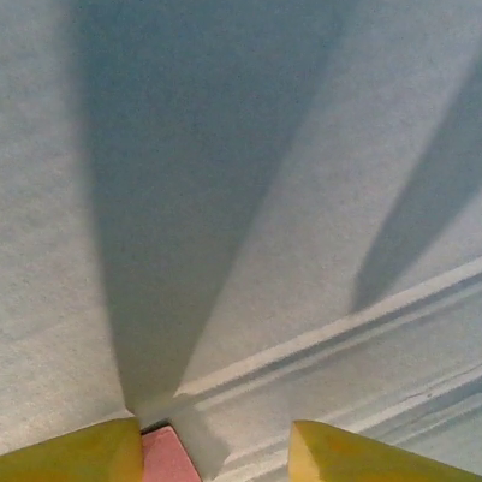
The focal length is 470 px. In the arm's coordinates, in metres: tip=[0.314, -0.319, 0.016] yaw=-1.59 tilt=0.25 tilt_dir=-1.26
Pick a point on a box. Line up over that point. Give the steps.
Box: pixel (243, 165)
Spot straight below the gripper: (208, 430)
Error right in the image ≈ 0.006 m
Error up in the image ≈ 0.054 m
Image right, in the arm's axes = (cos(yaw), sin(yaw)) = (cos(-1.59), sin(-1.59)) = (-0.019, -1.000)
Image up, in the arm's axes = (-sin(yaw), cos(yaw)) = (1.000, -0.019)
Move = error right · image right + error up · image up = 0.006 · (-0.019, -1.000) + 0.054 · (1.000, -0.019) = (0.054, -0.007) m
New position = tip + move = (0.314, -0.319) + (0.054, -0.007) = (0.368, -0.326) m
Length of the move = √(0.054² + (-0.007)²) = 0.054 m
Lined up before moving (within 0.02 m)? 0.054 ≥ 0.02, so no
